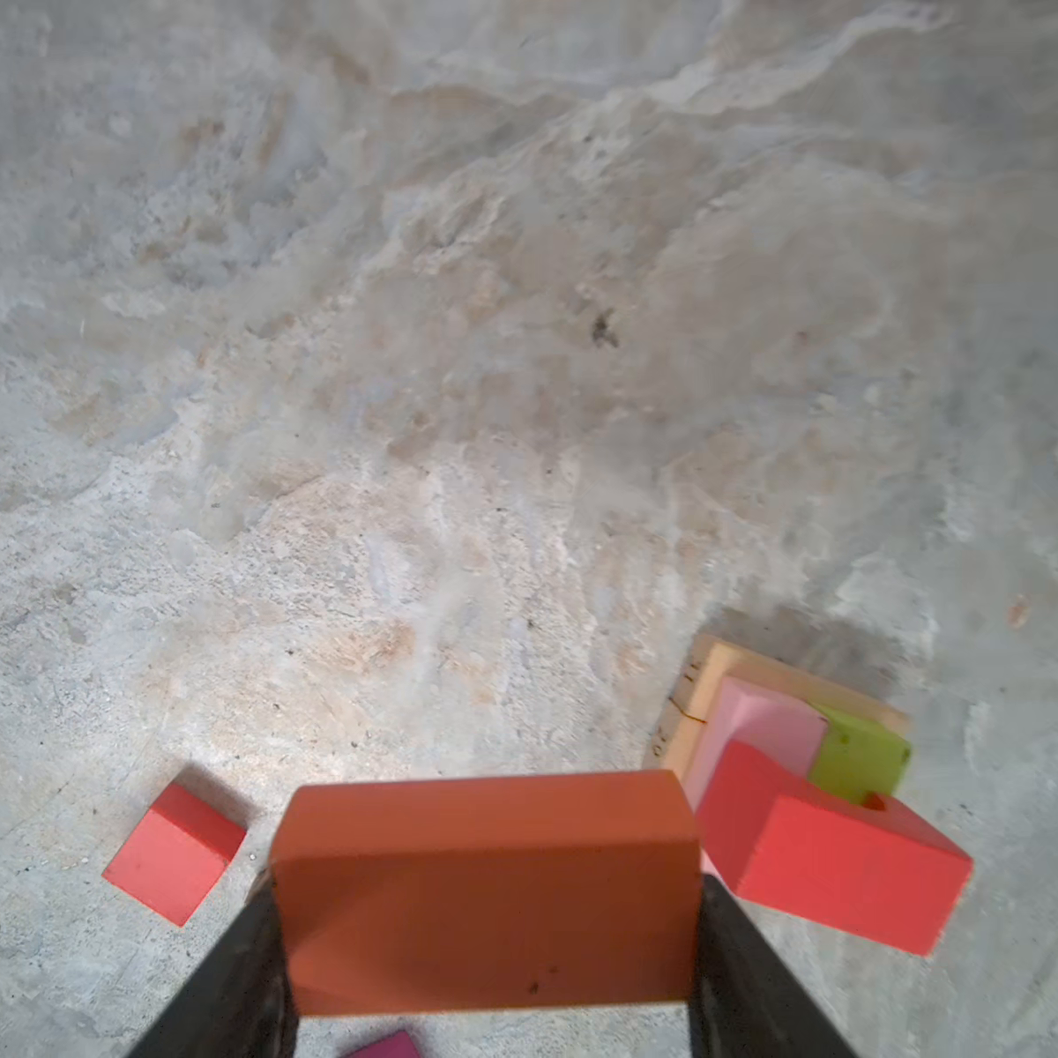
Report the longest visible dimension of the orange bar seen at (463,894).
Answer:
~5.9 centimetres.
